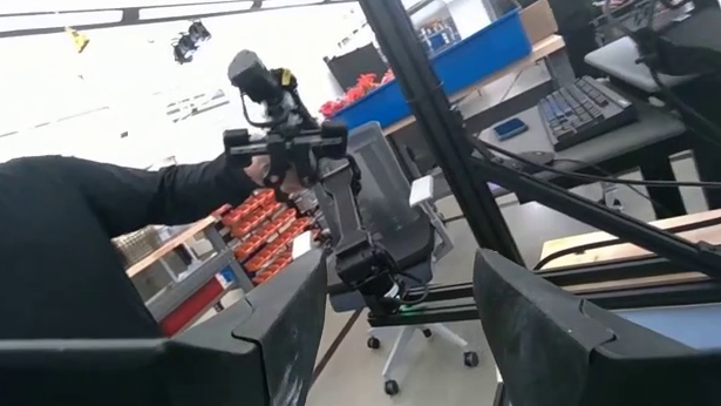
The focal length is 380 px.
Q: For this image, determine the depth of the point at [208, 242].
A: About 317 cm
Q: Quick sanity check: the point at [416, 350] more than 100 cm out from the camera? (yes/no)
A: Yes
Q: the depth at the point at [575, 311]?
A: About 7 cm
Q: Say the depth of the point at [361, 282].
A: About 63 cm
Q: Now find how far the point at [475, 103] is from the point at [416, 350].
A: About 167 cm
